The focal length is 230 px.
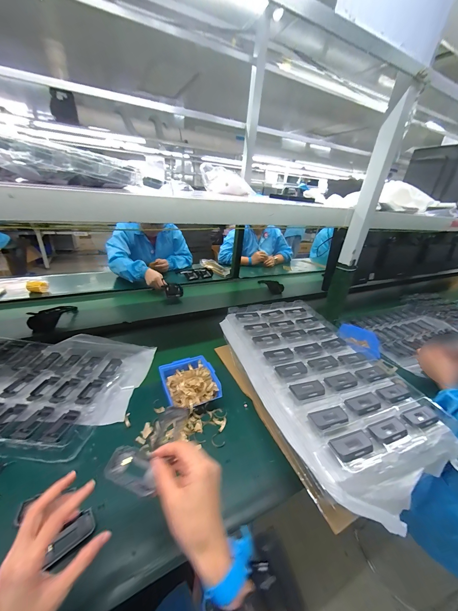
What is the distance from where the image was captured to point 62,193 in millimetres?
371

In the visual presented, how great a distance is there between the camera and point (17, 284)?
111.8 cm

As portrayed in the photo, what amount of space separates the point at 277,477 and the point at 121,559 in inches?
10.83

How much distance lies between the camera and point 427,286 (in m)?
1.792

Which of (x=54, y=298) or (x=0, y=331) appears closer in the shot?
(x=0, y=331)

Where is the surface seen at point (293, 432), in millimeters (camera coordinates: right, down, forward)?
(120, 235, 429)

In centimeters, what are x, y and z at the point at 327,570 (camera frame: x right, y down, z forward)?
(35.7, 95.6, 83.2)

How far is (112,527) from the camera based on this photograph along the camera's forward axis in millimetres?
367

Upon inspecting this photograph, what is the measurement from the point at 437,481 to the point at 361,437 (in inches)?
18.01

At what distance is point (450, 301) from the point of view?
1.301 m

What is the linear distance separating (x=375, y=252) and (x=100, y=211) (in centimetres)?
134.6

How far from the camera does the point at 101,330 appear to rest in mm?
830

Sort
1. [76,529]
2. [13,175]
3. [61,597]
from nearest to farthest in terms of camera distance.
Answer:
[61,597] → [76,529] → [13,175]

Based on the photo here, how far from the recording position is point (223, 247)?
165.0 cm

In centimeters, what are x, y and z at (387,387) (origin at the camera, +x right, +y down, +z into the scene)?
(35.4, 18.3, 51.6)

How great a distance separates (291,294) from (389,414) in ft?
2.828

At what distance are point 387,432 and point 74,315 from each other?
1.055 meters

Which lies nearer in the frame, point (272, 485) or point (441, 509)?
point (272, 485)

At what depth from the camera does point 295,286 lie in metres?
1.342

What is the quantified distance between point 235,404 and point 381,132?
2.502 feet

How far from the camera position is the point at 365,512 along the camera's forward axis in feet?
1.031

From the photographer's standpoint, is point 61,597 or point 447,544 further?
point 447,544

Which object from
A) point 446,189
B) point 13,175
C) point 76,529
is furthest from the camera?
point 446,189
